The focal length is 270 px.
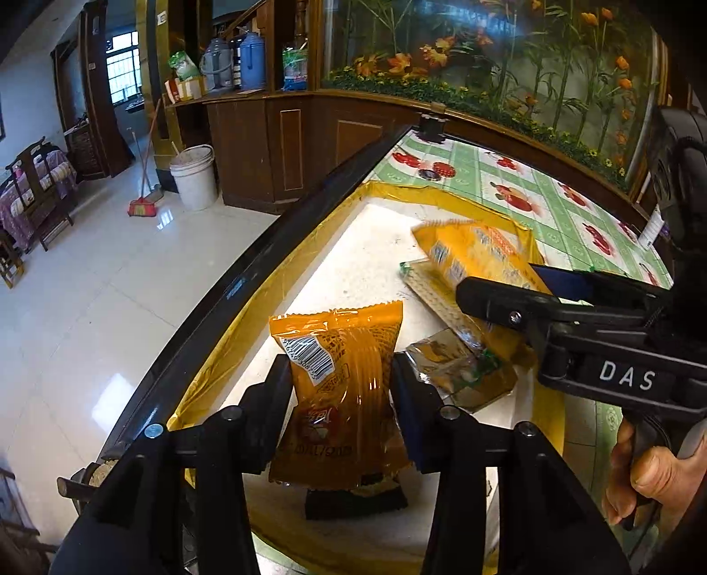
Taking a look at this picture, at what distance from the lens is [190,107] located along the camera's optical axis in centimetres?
131.0

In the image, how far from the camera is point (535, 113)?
0.817 metres

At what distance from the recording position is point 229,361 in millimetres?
140

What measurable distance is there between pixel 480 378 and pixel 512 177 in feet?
1.589

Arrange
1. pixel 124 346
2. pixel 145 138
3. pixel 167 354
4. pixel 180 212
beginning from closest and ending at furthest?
1. pixel 167 354
2. pixel 124 346
3. pixel 180 212
4. pixel 145 138

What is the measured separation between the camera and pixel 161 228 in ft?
4.906

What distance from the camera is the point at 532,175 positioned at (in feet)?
1.519

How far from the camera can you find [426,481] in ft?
0.392

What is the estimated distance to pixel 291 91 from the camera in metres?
1.081

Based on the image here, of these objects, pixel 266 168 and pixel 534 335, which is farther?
pixel 266 168

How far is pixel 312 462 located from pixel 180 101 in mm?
1947

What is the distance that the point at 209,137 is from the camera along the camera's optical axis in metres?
1.549

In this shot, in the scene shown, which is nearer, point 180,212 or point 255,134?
point 255,134

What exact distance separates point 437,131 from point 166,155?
197.9 cm

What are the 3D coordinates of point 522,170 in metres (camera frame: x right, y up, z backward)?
(0.410, 0.269, -0.470)

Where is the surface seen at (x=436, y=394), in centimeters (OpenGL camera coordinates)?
(3.4, -3.6, -8.7)

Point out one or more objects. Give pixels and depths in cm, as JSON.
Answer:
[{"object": "dark foil packet", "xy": [460, 372], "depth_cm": 14.2}, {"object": "biscuit packet", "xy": [477, 257], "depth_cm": 14.0}, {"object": "orange snack packet", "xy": [340, 389], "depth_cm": 10.6}, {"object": "yellow-rimmed white tray", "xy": [309, 261], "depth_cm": 20.4}]

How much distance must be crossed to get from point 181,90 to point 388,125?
129.7 centimetres
